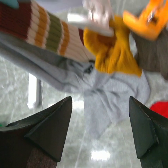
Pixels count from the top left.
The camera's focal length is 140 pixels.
The lateral move that lines the hand up with the orange clip located at (149, 19) is 3.5 cm to the right.
Seen from the wrist camera, the striped sock located at (35, 24) is offset from the fingertips by 9.3 cm to the left.
Moving straight along its axis, the tool tip reaches the level of the orange clip located at (149, 19) after 1.0 cm.
The striped sock located at (35, 24) appears at a camera distance of 19.3 cm.
